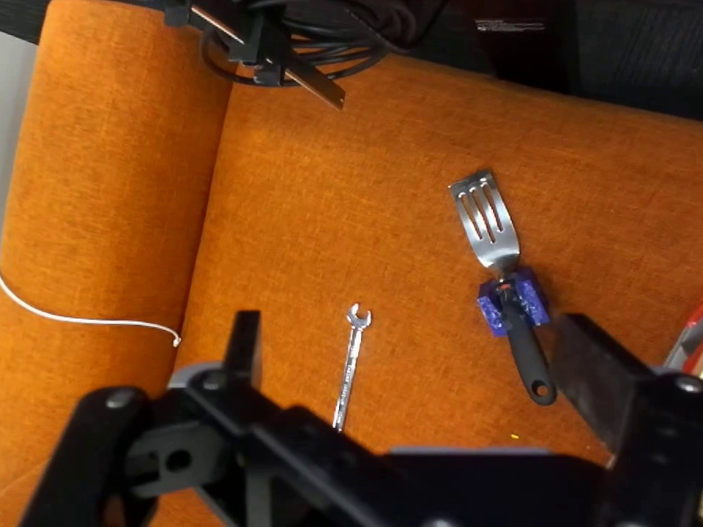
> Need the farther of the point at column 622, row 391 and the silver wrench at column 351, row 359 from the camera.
The silver wrench at column 351, row 359.
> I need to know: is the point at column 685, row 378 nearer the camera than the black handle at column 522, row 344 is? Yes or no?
Yes.
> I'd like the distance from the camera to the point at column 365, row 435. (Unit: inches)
Roughly 23.6 inches.
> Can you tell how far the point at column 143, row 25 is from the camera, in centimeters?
Roughly 58.9 centimeters.
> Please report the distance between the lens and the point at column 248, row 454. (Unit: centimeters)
Roughly 9.4 centimeters.
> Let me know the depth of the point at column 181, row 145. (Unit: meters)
Roughly 0.658 meters.
